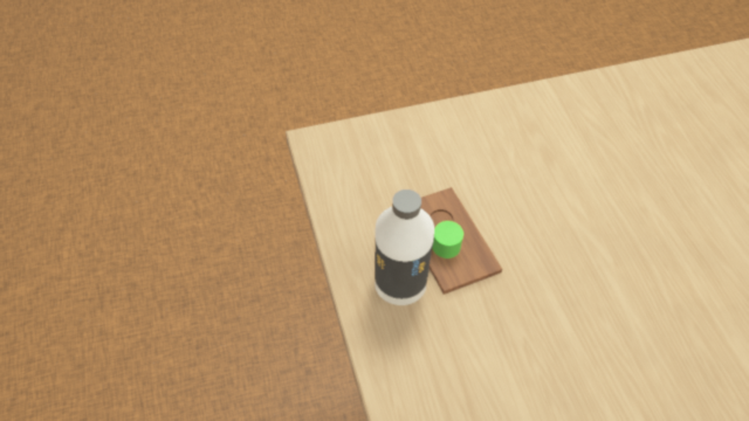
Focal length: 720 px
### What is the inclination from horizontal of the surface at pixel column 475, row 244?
0 deg

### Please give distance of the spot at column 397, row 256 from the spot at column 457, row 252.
134 millimetres

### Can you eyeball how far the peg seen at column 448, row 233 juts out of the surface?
29 millimetres

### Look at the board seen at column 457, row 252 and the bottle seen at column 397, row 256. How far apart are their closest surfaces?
8 millimetres

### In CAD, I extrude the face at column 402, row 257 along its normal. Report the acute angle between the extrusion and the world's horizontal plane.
1 deg

